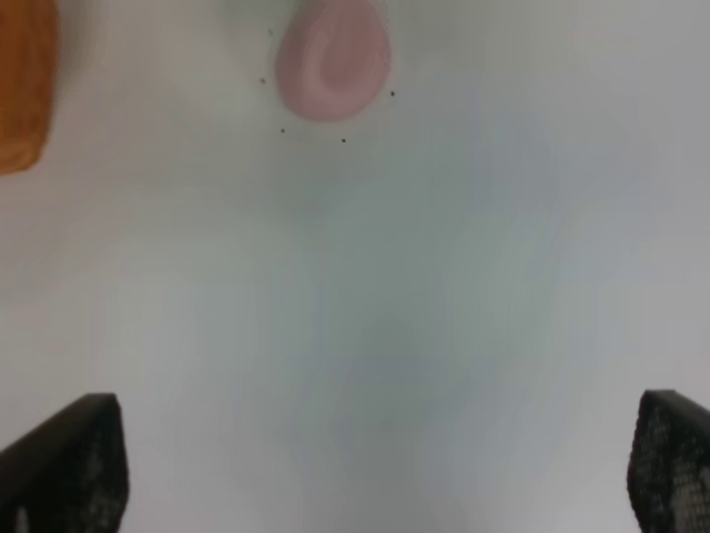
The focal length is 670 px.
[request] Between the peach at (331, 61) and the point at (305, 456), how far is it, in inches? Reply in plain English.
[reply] In the real scene, the point at (305, 456) and the peach at (331, 61) are separated by 8.4 in, point to point.
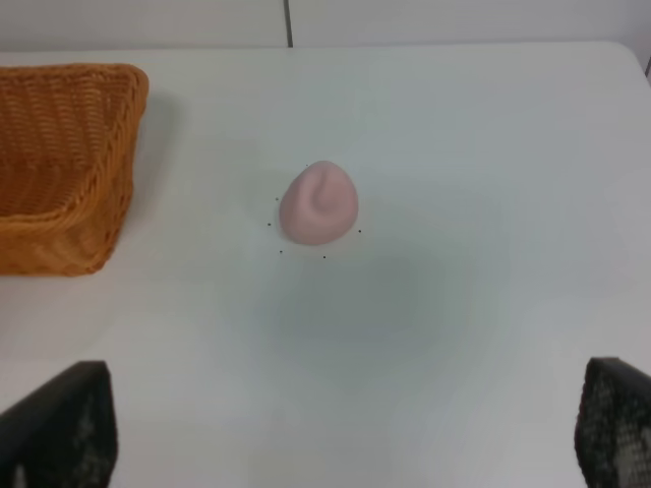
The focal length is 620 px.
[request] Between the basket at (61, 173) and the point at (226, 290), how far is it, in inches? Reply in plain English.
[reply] In the real scene, the point at (226, 290) and the basket at (61, 173) are separated by 8.4 in, point to point.
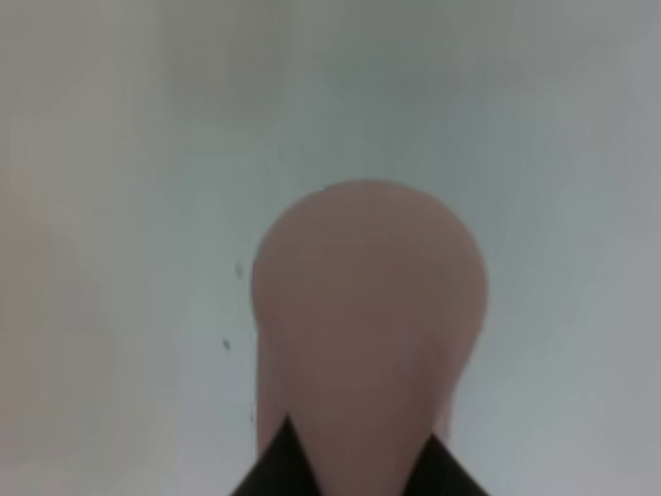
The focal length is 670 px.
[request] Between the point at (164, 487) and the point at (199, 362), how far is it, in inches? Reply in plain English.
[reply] In the real scene, the point at (199, 362) and the point at (164, 487) are separated by 2.4 in, point to point.
